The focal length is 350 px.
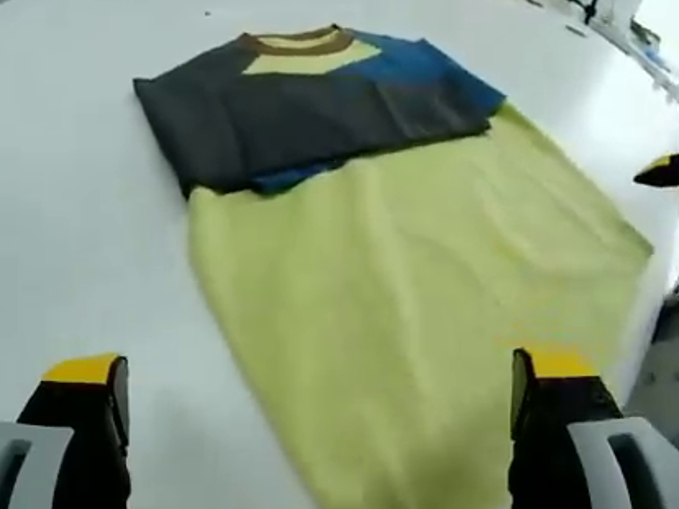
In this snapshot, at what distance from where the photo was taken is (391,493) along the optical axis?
130 mm

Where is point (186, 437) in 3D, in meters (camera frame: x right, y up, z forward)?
(-0.069, -0.088, 0.136)

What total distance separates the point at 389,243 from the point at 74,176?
265 millimetres

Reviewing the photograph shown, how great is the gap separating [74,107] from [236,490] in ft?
1.413

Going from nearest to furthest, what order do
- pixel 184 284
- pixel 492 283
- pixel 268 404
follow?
pixel 268 404
pixel 184 284
pixel 492 283

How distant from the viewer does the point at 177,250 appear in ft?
0.673

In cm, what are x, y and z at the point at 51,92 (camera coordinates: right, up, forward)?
(-41.0, 21.2, 32.7)

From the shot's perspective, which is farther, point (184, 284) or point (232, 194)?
point (232, 194)

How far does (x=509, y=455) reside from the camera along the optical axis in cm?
14.3

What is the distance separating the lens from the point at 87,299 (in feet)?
0.553

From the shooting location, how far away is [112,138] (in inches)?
10.74

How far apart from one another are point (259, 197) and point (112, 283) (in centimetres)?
11.6

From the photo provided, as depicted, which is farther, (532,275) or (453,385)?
(532,275)

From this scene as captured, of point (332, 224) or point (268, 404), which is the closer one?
point (268, 404)

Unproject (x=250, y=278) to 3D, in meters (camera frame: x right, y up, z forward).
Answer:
(-0.051, -0.014, 0.195)

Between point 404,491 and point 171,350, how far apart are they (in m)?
0.134

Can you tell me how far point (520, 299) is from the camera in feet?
0.691

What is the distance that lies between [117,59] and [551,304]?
24.43 inches

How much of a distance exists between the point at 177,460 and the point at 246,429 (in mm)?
37

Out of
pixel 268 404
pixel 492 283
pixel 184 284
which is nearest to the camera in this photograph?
pixel 268 404

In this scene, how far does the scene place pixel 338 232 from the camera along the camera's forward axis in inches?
8.78

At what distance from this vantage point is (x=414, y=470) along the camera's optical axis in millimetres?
138

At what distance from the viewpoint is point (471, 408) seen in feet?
0.526
